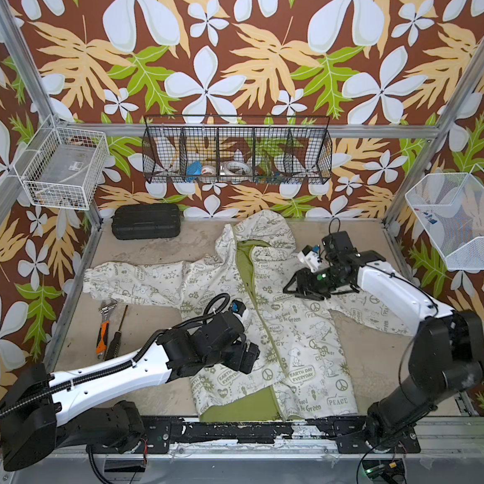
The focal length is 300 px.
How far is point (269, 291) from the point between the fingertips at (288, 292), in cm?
15.6
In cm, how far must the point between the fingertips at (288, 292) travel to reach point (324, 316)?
17.3
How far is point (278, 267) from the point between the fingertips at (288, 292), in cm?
20.8
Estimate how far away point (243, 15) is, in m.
0.732
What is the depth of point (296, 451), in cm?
74.6
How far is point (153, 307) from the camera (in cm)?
98.2
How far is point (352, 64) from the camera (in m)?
0.820
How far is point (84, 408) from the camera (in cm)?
45.2
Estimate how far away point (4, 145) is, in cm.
75.4
